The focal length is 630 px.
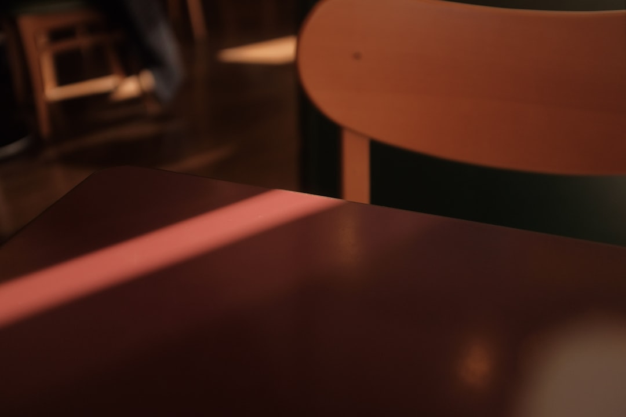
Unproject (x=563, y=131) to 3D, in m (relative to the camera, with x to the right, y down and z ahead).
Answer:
(0.26, -0.08, 0.66)

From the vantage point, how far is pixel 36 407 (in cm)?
30

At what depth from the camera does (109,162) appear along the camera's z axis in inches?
86.4

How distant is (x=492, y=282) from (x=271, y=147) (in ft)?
6.40

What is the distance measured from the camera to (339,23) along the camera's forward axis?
0.67 metres

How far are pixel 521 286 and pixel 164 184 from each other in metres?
0.29

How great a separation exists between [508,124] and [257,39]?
120 inches

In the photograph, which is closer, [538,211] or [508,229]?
[508,229]

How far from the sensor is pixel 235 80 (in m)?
2.95

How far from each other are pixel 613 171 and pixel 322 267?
0.40 metres

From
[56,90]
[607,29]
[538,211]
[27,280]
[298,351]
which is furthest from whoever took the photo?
[56,90]

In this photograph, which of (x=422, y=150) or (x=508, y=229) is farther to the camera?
(x=422, y=150)

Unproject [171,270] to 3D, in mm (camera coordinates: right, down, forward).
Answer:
(-91, 40, 409)

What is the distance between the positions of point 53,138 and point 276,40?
1.52 m

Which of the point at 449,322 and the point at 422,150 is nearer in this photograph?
the point at 449,322

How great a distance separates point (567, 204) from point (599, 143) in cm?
50

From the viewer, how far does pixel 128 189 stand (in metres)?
0.51

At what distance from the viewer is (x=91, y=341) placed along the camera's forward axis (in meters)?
0.34

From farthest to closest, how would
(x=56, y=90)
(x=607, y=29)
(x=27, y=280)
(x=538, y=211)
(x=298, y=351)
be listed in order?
(x=56, y=90) > (x=538, y=211) > (x=607, y=29) > (x=27, y=280) > (x=298, y=351)

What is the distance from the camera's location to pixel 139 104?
2709mm

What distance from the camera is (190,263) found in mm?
415

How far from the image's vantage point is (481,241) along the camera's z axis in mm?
431

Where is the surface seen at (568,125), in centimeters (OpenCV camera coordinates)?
(26, -9, 65)
